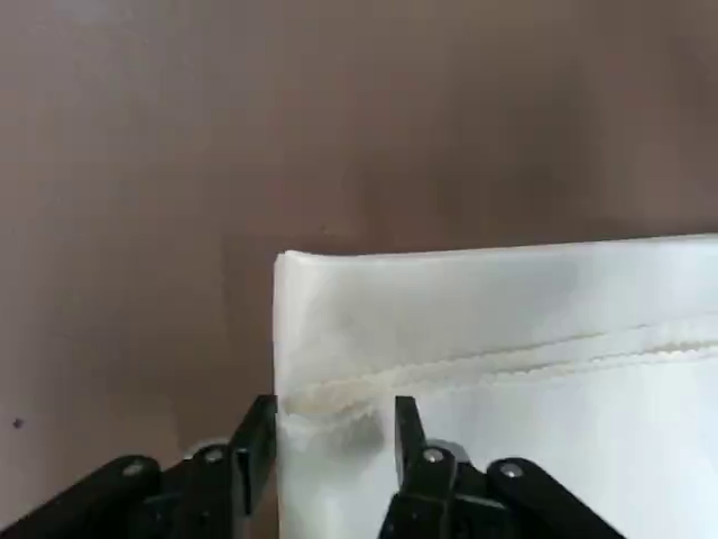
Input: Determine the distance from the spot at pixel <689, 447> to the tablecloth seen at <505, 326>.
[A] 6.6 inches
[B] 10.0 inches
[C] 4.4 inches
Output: [C] 4.4 inches
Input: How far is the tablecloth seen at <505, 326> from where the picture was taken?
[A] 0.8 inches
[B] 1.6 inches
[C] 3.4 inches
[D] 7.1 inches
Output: [D] 7.1 inches
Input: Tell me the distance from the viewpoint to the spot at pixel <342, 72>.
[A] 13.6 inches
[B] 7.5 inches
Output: [B] 7.5 inches
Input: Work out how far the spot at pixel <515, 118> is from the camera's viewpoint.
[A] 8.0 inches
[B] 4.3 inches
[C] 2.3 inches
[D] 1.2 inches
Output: [A] 8.0 inches
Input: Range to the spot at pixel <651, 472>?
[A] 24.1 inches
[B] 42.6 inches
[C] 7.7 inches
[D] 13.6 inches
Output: [C] 7.7 inches
